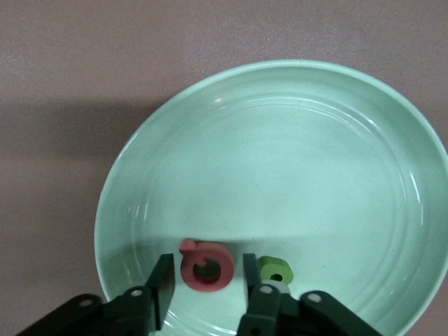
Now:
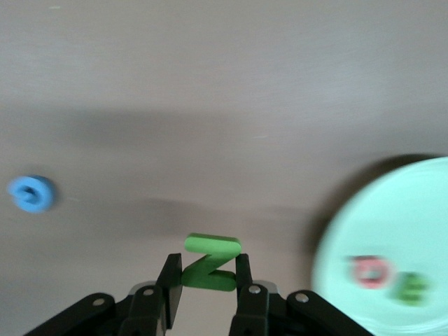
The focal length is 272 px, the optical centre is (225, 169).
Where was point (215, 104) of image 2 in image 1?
out of view
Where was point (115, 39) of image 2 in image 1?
out of view
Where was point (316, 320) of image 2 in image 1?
on the gripper
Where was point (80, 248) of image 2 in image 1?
out of view
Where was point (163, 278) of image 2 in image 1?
on the gripper
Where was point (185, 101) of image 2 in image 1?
out of view
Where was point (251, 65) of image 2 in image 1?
out of view
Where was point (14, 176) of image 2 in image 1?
out of view
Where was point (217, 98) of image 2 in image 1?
out of view
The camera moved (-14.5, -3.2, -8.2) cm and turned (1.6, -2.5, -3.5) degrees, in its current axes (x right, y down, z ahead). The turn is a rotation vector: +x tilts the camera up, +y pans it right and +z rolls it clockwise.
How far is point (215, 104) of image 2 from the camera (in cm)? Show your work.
In image 1: out of view, so can't triangulate
Depth by eye ≈ 22.0 cm
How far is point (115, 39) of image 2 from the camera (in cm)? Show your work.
In image 1: out of view, so can't triangulate
Depth by eye ≈ 20.8 cm
